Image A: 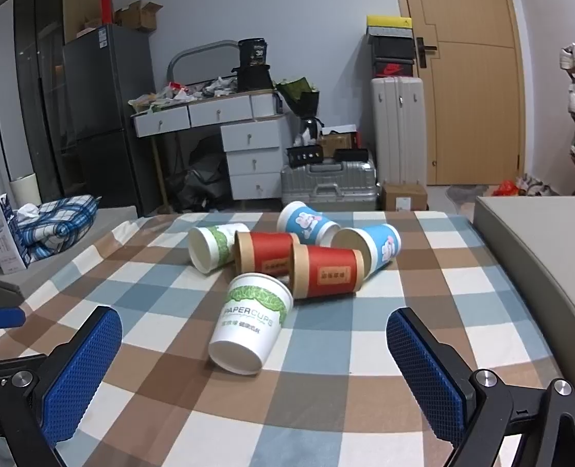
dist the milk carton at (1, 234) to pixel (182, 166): 1.952m
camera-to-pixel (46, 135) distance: 1.948m
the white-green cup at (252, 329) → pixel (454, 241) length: 0.372m
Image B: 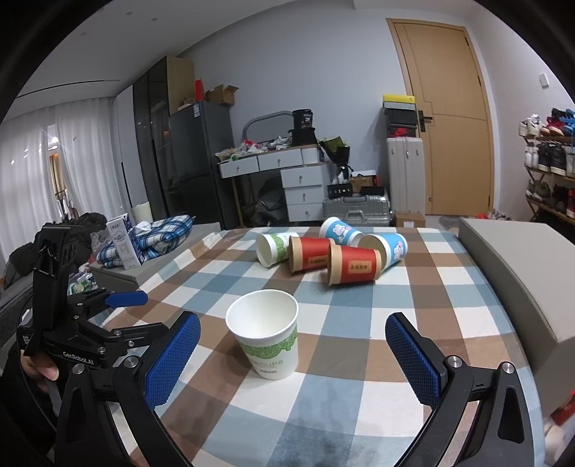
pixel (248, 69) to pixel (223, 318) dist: 2.518m
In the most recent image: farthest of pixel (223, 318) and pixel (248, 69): pixel (248, 69)
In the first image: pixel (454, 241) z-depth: 0.468m
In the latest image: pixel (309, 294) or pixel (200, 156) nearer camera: pixel (309, 294)
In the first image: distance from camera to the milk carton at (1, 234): 0.352m
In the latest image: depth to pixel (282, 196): 1.984m
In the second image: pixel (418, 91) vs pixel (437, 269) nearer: pixel (437, 269)
